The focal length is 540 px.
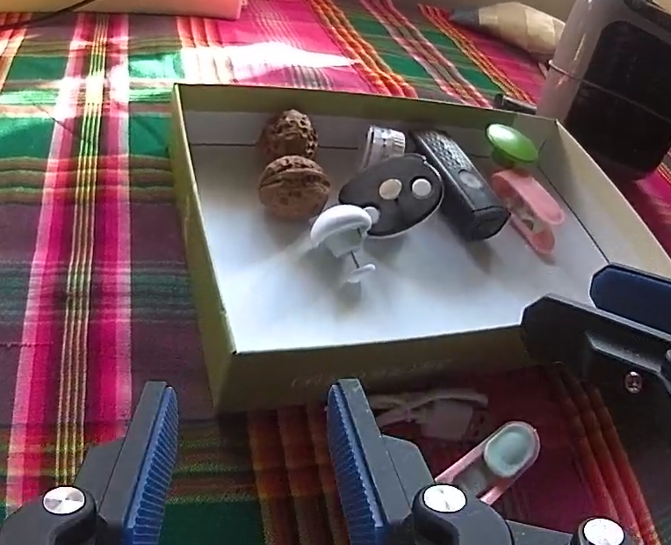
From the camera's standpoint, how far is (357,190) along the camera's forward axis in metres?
0.245

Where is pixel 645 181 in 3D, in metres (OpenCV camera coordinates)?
(0.265, -0.073, 0.400)

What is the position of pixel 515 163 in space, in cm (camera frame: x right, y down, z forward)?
(10.1, -5.8, 28.4)

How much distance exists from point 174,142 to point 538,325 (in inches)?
6.58

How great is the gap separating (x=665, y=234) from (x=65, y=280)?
15.15 inches

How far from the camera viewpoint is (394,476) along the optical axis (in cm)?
8.8

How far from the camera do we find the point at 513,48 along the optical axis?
0.529 meters

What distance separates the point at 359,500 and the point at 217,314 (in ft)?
0.263

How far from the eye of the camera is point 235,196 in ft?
0.768

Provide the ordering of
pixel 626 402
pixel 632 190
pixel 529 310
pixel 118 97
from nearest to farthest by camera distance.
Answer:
1. pixel 529 310
2. pixel 626 402
3. pixel 118 97
4. pixel 632 190

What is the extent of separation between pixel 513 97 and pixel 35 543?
0.451m

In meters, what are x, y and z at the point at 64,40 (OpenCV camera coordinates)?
(-0.176, -0.156, 0.304)

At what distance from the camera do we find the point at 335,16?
1.459ft

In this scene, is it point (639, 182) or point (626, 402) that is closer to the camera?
point (626, 402)

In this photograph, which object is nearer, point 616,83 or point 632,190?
point 616,83

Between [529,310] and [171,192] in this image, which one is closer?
[529,310]

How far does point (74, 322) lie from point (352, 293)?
10.7 cm

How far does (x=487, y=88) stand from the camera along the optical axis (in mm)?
424

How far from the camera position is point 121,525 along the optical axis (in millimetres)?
70

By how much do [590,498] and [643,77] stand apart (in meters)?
0.278

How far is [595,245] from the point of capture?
0.298 m

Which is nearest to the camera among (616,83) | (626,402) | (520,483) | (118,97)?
(520,483)

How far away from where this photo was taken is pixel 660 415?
0.105 metres
